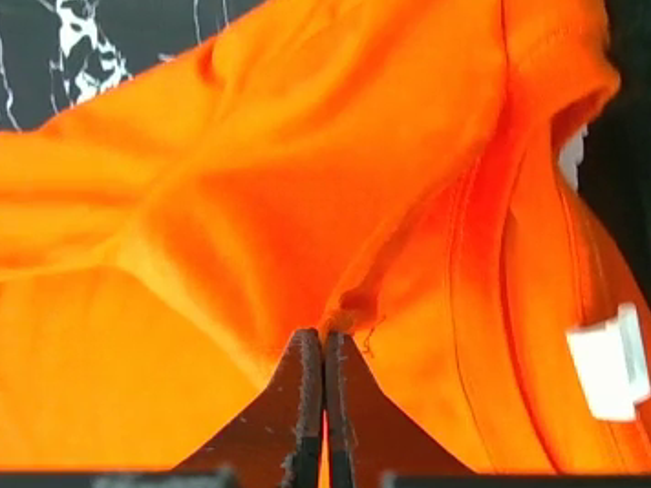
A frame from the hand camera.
Taking the camera as the origin, where is the small white neck label? Express it as x, y, z in mm along x forward, y left, z up.
(193, -74, -25)
